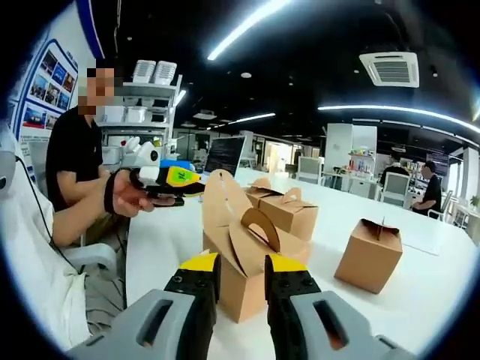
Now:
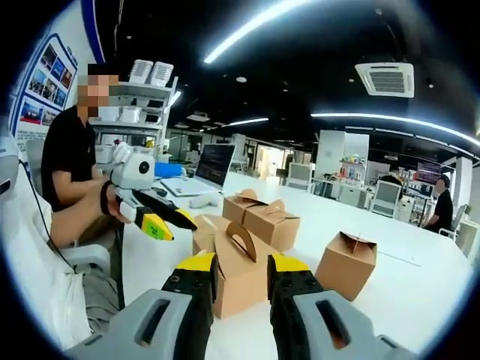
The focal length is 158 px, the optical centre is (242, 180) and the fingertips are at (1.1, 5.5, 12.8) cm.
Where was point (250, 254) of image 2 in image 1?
[272, 245]
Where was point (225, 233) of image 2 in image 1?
[241, 223]
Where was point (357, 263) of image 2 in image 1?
[384, 250]
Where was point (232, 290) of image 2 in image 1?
[253, 288]
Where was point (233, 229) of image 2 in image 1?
[250, 218]
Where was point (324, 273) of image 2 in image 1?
[348, 263]
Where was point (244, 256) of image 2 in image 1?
[265, 247]
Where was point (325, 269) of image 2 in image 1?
[350, 259]
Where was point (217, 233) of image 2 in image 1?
[231, 224]
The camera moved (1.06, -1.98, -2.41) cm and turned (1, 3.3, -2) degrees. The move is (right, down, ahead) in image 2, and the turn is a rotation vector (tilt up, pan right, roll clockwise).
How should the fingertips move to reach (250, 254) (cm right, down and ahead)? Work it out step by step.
Same point in image 1: (272, 245)
Lens distortion: too large to triangulate
Depth by eye ~ 17.4 cm
Right of the camera ~ 0.9 cm
Down from the camera ~ 8.8 cm
From the fingertips = (right, down, depth) - fingertips = (0.9, 8.8, 17.4) - (1.1, 5.5, 12.8) = (-0.2, 3.3, 4.6) cm
Between the fingers? no
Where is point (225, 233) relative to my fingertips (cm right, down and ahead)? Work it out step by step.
Same point in image 1: (241, 223)
Lens distortion: small
Corrected for the turn = (241, 223) rotated by (-1, -3.3, 2) degrees = (230, 226)
Parallax in y = 226 - 233 = -7 px, too small to triangulate
Depth by eye ~ 21.3 cm
Right of the camera ~ -2.4 cm
Down from the camera ~ 7.3 cm
From the fingertips = (right, down, depth) - fingertips = (-2.4, 7.3, 21.3) - (1.1, 5.5, 12.8) = (-3.5, 1.8, 8.5) cm
Between the fingers? no
